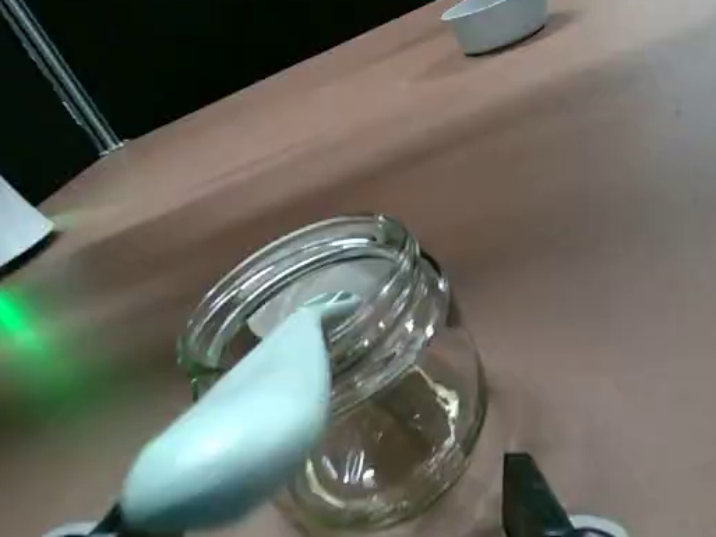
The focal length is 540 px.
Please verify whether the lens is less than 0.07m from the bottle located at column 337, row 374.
no

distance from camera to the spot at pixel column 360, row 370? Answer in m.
0.135

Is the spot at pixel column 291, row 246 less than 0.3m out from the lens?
yes

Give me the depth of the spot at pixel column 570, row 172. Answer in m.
0.290

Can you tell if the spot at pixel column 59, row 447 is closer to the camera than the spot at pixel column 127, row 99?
yes

